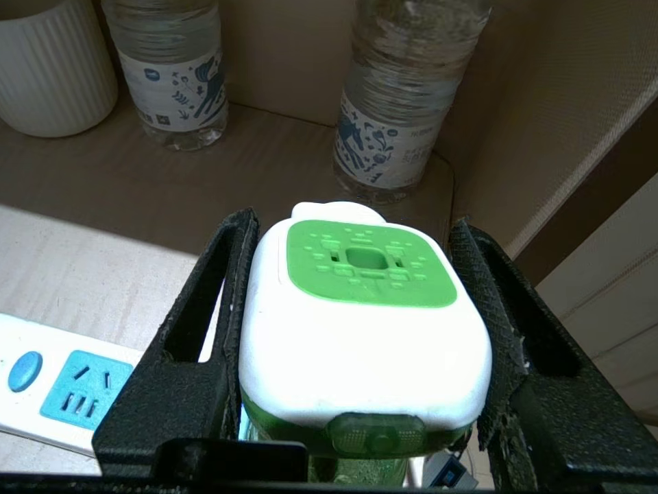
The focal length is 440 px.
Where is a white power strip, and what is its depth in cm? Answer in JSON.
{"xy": [37, 376], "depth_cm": 22.0}
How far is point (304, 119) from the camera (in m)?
0.369
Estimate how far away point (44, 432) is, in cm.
20.8
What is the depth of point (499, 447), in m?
0.075
